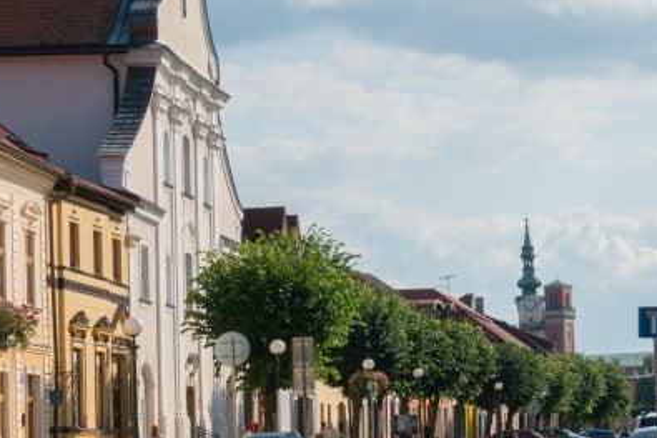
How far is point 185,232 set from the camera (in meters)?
73.0

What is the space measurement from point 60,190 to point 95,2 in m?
13.8

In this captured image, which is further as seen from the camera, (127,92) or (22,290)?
(127,92)

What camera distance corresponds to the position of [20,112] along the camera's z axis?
223 ft

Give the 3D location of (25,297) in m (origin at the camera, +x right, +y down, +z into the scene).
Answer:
(-7.12, 1.84, 54.77)

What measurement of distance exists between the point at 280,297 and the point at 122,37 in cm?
1151

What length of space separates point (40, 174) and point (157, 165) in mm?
13664

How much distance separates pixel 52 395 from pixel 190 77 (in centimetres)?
1868

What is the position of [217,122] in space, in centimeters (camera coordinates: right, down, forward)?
(-374, -323, 7800)

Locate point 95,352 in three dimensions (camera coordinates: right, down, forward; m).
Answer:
(-6.09, 3.48, 60.92)

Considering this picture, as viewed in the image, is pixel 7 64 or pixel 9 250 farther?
pixel 7 64

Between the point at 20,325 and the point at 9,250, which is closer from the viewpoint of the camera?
the point at 20,325

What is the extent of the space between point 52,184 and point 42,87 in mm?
11859

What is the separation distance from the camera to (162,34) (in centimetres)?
6940

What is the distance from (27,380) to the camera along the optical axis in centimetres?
5498

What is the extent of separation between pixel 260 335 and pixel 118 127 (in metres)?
9.05

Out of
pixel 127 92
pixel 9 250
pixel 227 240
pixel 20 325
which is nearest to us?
pixel 20 325

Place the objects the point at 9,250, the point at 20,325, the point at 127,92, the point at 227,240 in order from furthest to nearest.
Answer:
the point at 227,240 > the point at 127,92 > the point at 9,250 > the point at 20,325

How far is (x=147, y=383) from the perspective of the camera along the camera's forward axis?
224 feet

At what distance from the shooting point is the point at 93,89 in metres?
68.3

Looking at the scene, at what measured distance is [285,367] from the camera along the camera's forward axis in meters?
60.8

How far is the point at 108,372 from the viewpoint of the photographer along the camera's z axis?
6221cm

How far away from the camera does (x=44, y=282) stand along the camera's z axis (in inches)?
2222
